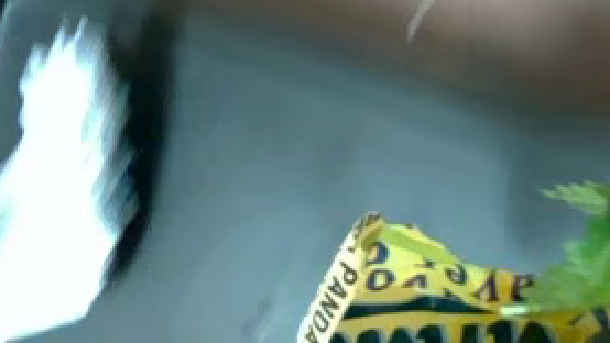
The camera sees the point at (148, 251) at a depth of 24.9 cm.
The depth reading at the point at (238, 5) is 23.4 cm.
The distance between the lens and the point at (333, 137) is 22.5 cm.
